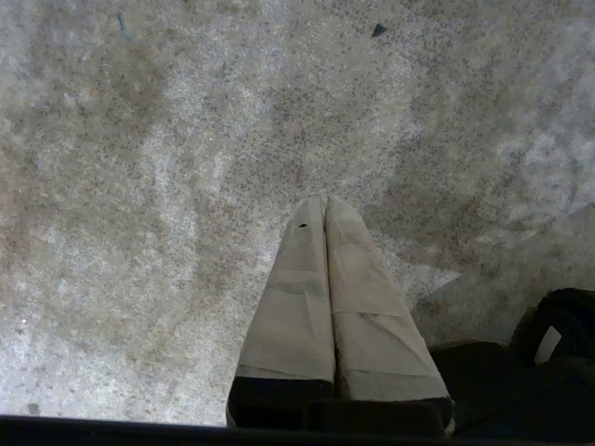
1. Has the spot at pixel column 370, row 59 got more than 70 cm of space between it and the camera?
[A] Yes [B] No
[B] No
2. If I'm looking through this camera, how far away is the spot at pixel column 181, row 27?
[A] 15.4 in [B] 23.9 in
[A] 15.4 in
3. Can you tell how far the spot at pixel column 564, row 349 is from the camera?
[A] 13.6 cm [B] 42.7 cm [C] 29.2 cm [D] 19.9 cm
[B] 42.7 cm
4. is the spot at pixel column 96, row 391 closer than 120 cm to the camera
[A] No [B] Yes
[B] Yes
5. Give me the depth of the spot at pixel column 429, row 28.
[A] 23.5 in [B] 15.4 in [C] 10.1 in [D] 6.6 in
[B] 15.4 in
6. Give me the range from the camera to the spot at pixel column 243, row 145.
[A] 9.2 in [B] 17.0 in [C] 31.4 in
[B] 17.0 in
